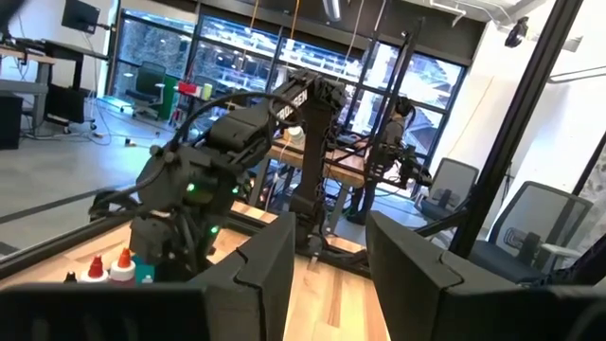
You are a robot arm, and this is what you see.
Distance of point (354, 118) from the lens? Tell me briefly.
Around 4.65 m.
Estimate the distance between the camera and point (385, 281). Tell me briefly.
0.09 m or so.
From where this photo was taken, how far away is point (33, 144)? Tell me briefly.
Close to 3.26 m.
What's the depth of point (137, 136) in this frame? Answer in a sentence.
Its depth is about 4.50 m.
